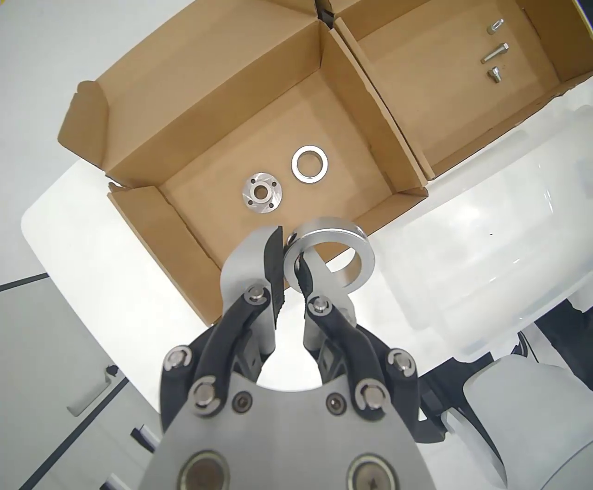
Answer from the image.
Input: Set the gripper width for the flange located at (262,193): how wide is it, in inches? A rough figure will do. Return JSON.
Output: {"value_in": 2}
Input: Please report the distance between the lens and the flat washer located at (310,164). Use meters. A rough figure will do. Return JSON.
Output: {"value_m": 0.31}
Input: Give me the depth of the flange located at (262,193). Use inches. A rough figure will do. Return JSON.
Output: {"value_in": 12}
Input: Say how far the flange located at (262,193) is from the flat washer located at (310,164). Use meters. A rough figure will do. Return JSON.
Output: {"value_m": 0.08}
